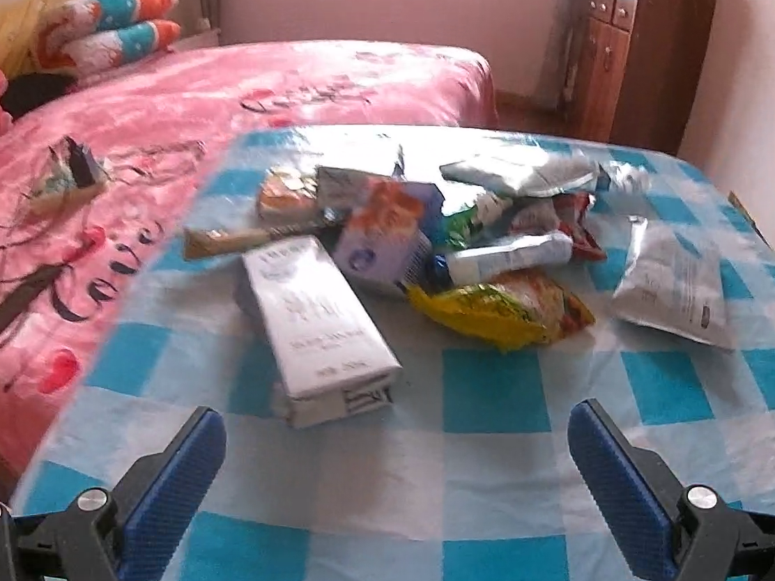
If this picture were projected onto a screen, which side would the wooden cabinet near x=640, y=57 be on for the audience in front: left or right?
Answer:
right
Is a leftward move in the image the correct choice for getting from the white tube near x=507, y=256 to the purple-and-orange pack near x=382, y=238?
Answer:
yes
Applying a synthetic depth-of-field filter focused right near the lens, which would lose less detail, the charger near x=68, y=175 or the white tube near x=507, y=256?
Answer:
the white tube
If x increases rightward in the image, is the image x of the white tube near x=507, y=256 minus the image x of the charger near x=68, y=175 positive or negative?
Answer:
positive
